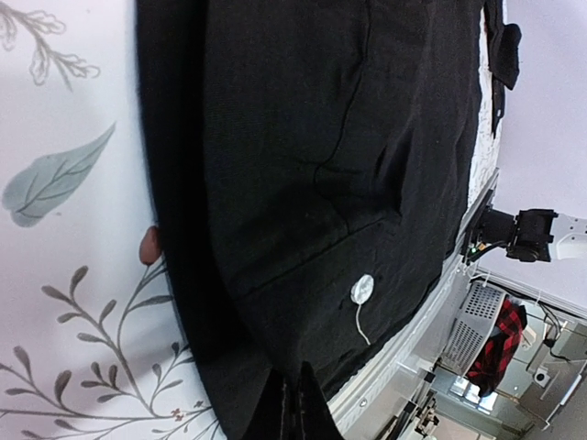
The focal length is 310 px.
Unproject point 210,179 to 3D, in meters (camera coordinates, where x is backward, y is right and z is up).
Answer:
(-0.082, -0.021, 0.010)

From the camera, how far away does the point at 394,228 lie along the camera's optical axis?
7.01 inches

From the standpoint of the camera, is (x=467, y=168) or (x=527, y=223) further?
(x=527, y=223)

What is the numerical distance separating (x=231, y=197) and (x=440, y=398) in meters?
4.205

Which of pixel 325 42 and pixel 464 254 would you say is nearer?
pixel 325 42

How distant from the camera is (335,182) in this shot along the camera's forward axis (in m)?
0.125

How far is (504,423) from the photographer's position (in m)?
2.875

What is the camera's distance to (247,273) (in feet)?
0.327

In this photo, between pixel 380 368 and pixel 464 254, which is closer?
pixel 380 368

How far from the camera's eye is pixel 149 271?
80 millimetres

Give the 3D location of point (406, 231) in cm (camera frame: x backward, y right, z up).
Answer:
(-19.6, 7.6, -1.0)

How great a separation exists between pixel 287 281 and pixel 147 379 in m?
0.062

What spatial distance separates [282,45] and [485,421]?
4.575 meters

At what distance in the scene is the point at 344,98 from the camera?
112 millimetres

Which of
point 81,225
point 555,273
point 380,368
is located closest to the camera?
point 81,225

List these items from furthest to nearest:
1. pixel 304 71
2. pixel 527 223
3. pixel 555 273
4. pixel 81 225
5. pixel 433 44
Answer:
1. pixel 555 273
2. pixel 527 223
3. pixel 433 44
4. pixel 304 71
5. pixel 81 225

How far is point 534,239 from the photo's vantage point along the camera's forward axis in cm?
39.3

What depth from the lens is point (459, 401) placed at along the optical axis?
3.182m

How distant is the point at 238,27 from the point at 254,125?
28 millimetres

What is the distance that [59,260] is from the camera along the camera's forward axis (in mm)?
61

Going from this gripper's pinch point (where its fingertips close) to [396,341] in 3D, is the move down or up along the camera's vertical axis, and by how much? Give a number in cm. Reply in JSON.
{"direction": "down", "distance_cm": 8.3}

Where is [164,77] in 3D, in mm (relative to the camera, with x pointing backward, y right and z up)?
(-66, -30, 33)

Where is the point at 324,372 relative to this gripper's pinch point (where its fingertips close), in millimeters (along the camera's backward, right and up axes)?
(-81, 20, -44)

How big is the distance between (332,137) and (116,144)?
77 millimetres

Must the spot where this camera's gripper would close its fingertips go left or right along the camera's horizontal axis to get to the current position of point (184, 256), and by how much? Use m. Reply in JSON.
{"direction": "left", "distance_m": 0.031}

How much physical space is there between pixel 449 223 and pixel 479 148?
0.155 m

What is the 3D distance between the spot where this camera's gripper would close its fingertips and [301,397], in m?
0.024
